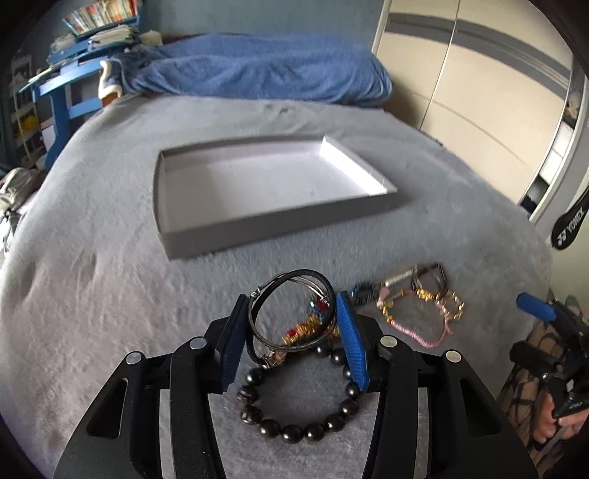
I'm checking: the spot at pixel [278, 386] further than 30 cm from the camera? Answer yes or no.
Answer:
no
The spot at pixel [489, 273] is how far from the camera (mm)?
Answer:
251
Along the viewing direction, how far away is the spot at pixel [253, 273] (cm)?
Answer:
20.1
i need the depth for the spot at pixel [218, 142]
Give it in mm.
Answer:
309
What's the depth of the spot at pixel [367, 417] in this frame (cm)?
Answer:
12.1
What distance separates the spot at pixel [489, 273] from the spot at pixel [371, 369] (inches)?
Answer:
13.0
